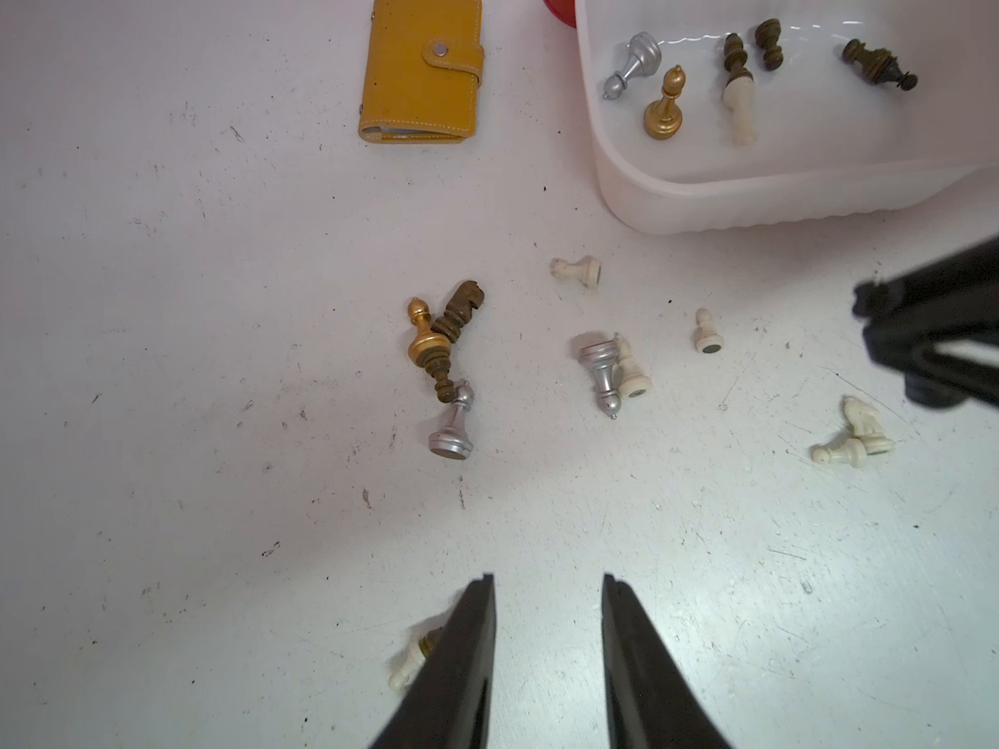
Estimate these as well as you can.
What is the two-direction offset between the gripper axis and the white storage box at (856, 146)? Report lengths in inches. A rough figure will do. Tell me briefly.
You'd move 8 inches right and 3 inches up.

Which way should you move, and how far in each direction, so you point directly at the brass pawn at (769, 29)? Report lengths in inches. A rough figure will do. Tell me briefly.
Roughly 6 inches right and 6 inches up.

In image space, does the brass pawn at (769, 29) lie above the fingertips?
Yes.

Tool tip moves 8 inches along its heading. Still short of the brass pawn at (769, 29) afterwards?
Yes.

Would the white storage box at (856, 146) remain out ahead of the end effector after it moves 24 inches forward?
No.

